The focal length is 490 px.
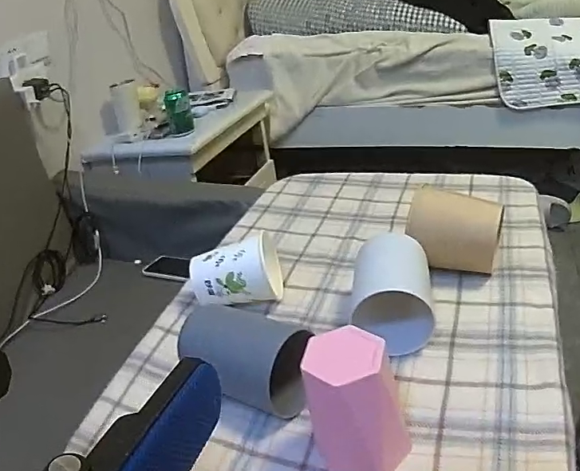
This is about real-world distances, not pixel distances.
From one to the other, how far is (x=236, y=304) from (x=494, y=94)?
1.155 metres

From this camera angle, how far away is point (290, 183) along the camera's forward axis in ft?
2.483

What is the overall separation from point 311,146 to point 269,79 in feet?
0.869

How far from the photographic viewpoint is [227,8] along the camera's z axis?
1645 mm

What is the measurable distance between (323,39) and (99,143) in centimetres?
78.8

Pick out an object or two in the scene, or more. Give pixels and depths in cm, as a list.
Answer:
- white cup (392,292): 37.2 cm
- pink hexagonal cup (353,404): 26.9 cm
- tan cup (455,229): 44.6 cm
- plaid-covered table (491,404): 33.1 cm
- printed paper cup (236,279): 47.2 cm
- grey cup (242,359): 34.9 cm

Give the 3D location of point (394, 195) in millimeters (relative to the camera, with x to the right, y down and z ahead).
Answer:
(142, -55, 661)

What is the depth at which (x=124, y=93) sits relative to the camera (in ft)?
4.170

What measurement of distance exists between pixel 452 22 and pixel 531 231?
1145 mm

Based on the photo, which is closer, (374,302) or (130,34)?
(374,302)

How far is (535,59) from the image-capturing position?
122.7 centimetres

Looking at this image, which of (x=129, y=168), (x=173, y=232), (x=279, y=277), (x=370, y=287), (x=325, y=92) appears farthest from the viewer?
(x=325, y=92)

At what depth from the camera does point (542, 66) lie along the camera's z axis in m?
1.225

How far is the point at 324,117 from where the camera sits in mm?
1545

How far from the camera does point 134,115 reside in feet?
4.321

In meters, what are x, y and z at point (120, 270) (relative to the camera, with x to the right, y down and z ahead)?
(-0.369, 0.074, 1.013)

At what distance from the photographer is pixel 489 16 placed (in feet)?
4.716

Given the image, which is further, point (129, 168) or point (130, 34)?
point (130, 34)
